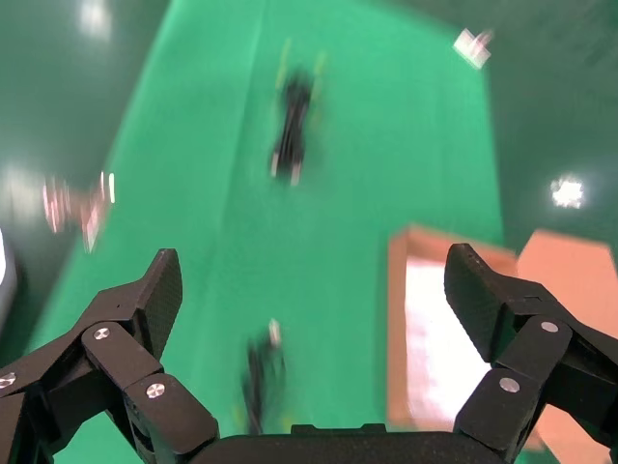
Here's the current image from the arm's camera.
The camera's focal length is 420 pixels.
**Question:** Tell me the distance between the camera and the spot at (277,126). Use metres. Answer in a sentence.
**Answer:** Along the camera's viewing axis, the spot at (277,126) is 0.607 m out.

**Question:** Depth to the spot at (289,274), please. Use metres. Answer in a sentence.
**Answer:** Along the camera's viewing axis, the spot at (289,274) is 0.517 m out.

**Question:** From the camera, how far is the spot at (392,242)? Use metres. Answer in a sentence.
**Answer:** The image puts the spot at (392,242) at a depth of 0.595 m.

